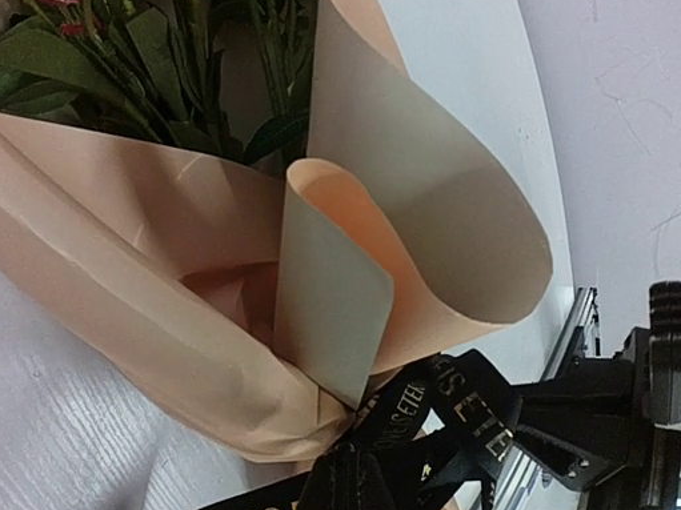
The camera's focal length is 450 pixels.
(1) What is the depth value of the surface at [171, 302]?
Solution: 92 millimetres
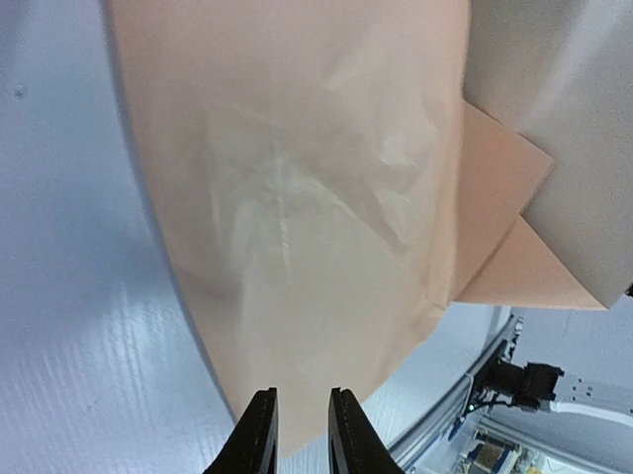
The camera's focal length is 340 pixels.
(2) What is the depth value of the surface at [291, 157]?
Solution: 152 millimetres
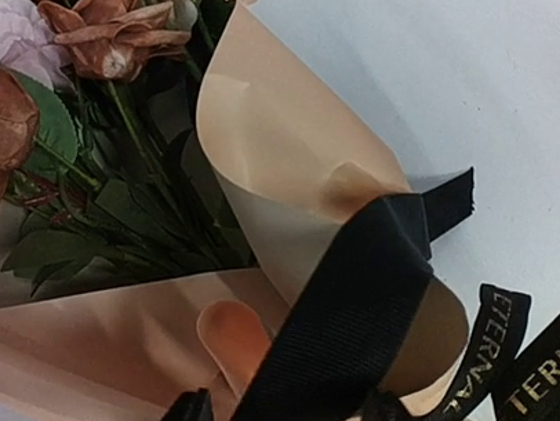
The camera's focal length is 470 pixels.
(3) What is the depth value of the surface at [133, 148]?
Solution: 178 millimetres
